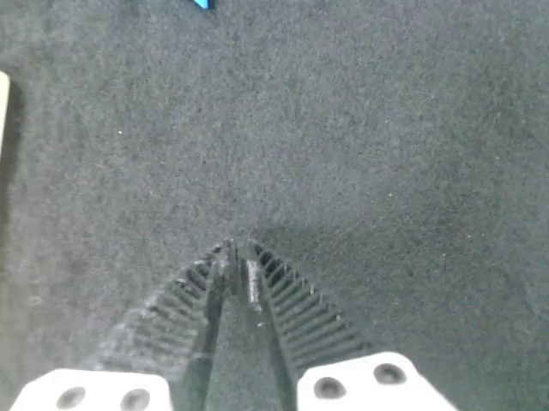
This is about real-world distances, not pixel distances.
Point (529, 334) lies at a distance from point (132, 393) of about 140 millimetres.
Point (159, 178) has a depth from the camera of 131 millimetres.
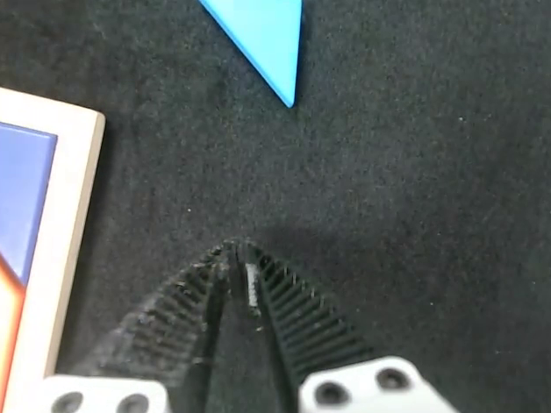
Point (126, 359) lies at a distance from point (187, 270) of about 34 millimetres.
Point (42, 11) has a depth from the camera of 129 millimetres.
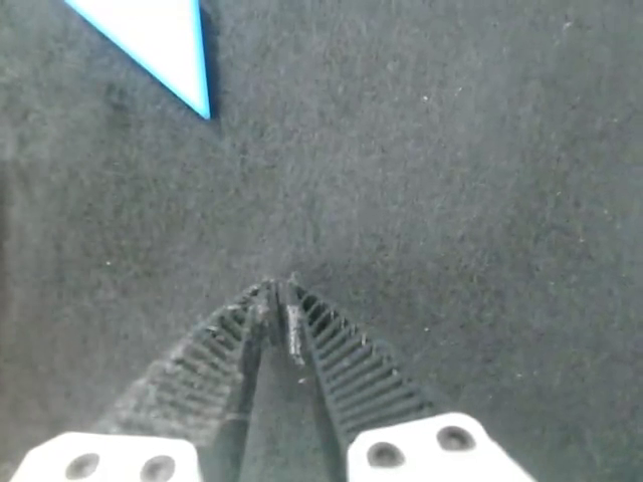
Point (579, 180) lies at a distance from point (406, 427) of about 103 millimetres.
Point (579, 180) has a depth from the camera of 140 millimetres.
